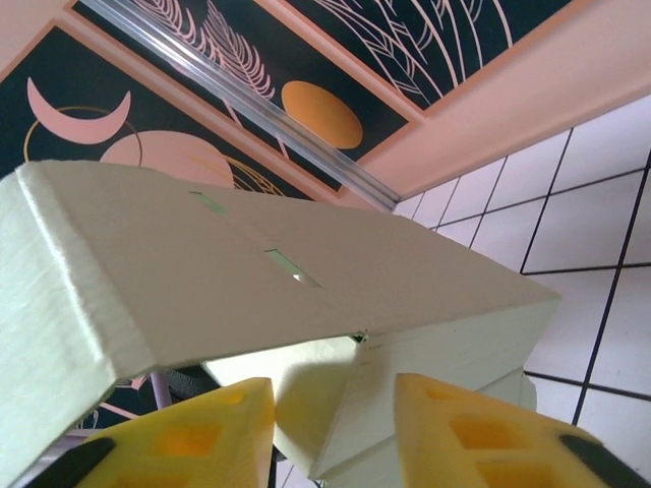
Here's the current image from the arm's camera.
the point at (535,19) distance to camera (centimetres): 41.7
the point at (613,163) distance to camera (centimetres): 38.1
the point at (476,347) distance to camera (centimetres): 14.1
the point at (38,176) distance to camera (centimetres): 10.1
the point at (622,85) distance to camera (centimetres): 42.8
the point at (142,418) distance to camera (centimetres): 7.1
